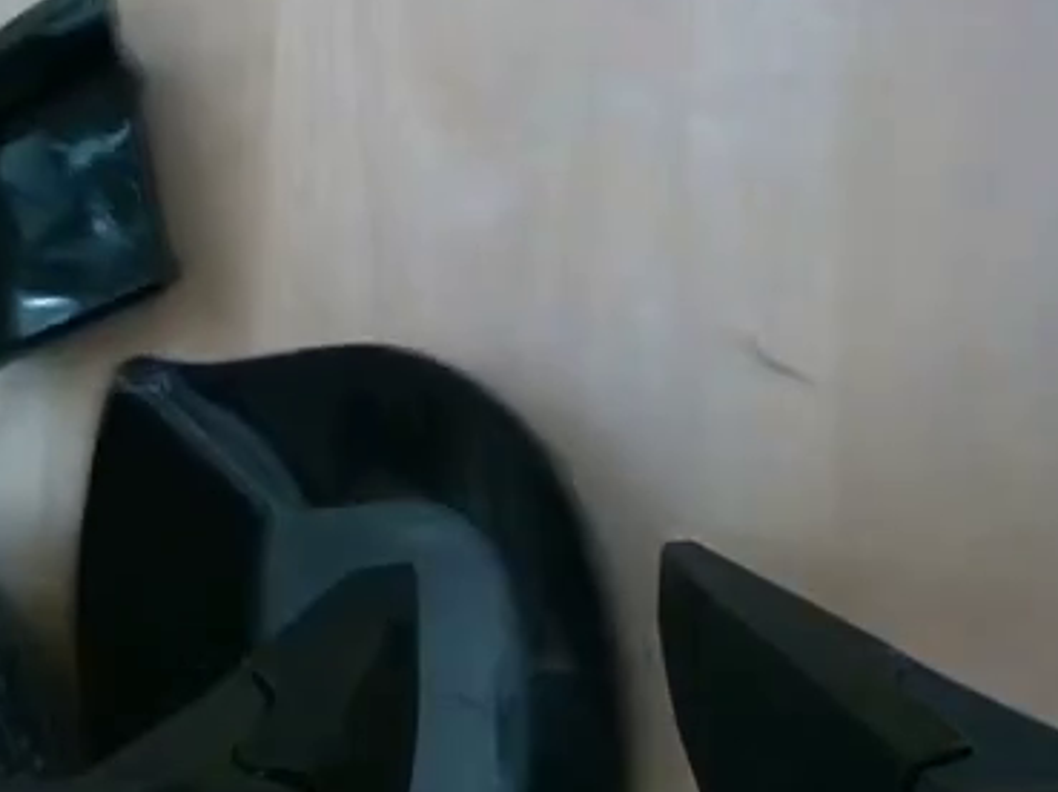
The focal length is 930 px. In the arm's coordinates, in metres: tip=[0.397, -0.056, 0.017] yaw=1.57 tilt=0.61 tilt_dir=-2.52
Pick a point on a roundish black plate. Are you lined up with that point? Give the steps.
Roundish black plate: pixel (465, 509)
Going straight down, the gripper lands at: (574, 570)
Offset right in the picture ≈ -0.015 m
Offset up in the picture ≈ 0.008 m
Picture right, in the arm's axes = (cos(yaw), sin(yaw)) = (cos(1.57), sin(1.57)) = (0.001, 1.000)
Picture up, in the arm's axes = (-sin(yaw), cos(yaw)) = (-1.000, 0.001)
Move = offset right · picture right + offset up · picture up = -0.015 · (0.001, 1.000) + 0.008 · (-1.000, 0.001) = (-0.008, -0.015) m
Target = tip + move = (0.397, -0.056) + (-0.008, -0.015) = (0.389, -0.071) m
Distance to move = √((-0.008)² + (-0.015)²) = 0.017 m
Lined up (within 0.02 m)? 0.017 < 0.02, so yes
